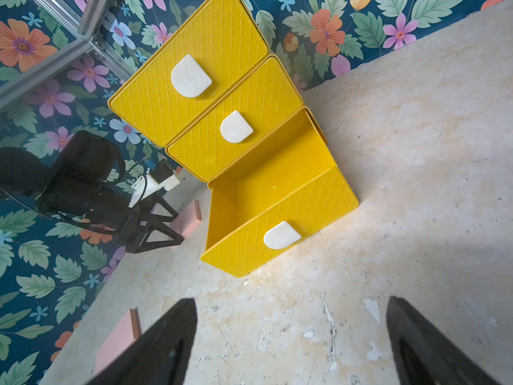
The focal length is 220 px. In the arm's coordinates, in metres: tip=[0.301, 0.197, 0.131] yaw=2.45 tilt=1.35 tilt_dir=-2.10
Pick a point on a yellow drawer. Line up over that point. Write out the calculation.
Yellow drawer: pixel (285, 183)
Where the gripper would land: (381, 368)
Error right in the picture: about -0.077 m
Error up in the picture: about 0.222 m
Picture right, in the arm's axes = (cos(yaw), sin(yaw)) = (cos(2.45), sin(2.45)) = (-0.770, 0.638)
Picture up, in the arm's axes = (-sin(yaw), cos(yaw)) = (-0.638, -0.770)
Move = error right * picture right + error up * picture up = -0.077 * (-0.770, 0.638) + 0.222 * (-0.638, -0.770) = (-0.082, -0.220) m
Target = tip + move = (0.301, 0.197) + (-0.082, -0.220) = (0.219, -0.023) m
Distance to move = sqrt((-0.082)^2 + (-0.220)^2) = 0.235 m
Lined up to begin with (within 0.02 m)? 0.235 >= 0.02, so no
